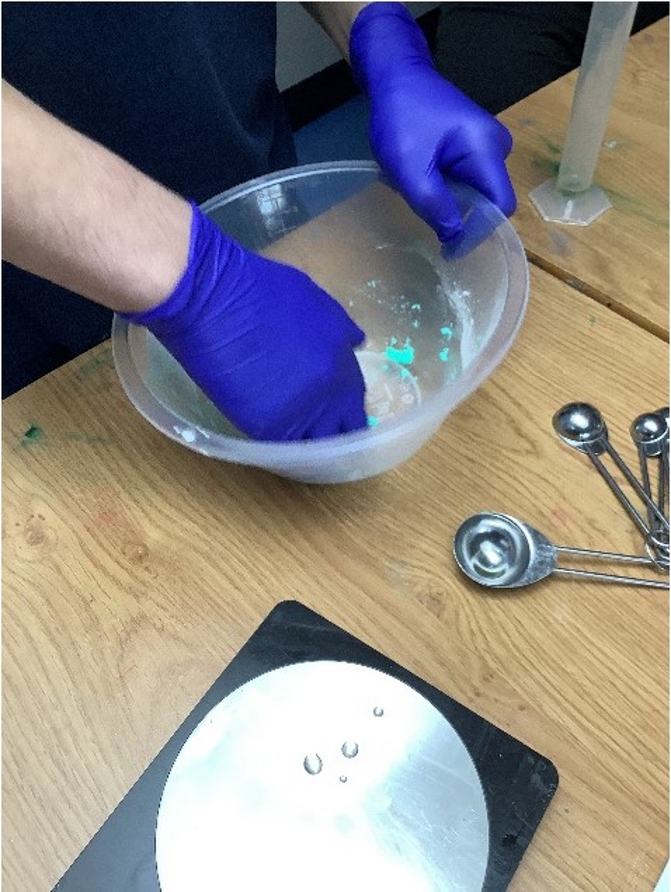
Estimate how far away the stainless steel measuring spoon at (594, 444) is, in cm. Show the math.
Edge pixels: (559, 408), (668, 537)
True size across the view ≈ 12.1 cm
Apparent size = √((668 − 559)² + (537 − 408)²) = 169 px
Focal length ≈ 800 px
Distance = focal length × true size ÷ apparent size = 800 × 12.1 ÷ 169 = 57.3 cm
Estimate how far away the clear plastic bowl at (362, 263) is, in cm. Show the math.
Edge pixels: (114, 320), (524, 320)
True size across the view ≈ 33.7 cm
Apparent size = 524 − 114 = 410 px
Distance = focal length × true size ÷ apparent size = 800 × 33.7 ÷ 410 = 65.8 cm
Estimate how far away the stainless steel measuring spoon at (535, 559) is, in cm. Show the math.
Edge pixels: (454, 559), (667, 560)
True size across the view ≈ 13.9 cm
Apparent size = √((667 − 454)² + (560 − 559)²) = 213 px
Distance = focal length × true size ÷ apparent size = 800 × 13.9 ÷ 213 = 52.2 cm
